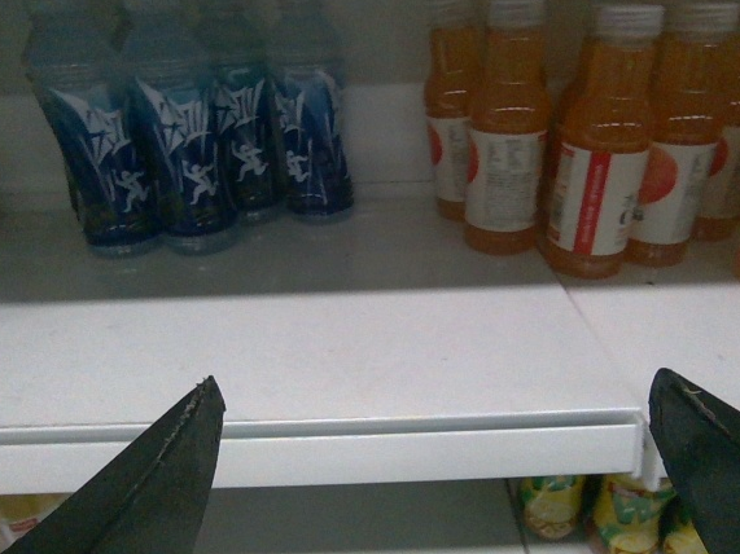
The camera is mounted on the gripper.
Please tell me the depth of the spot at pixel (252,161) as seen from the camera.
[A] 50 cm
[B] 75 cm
A
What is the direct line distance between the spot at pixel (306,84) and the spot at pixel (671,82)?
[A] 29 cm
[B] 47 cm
A
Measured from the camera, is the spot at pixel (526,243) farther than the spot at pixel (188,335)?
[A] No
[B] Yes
B
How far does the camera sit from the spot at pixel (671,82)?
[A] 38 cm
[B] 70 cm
A
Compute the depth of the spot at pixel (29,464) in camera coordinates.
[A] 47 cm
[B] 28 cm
B
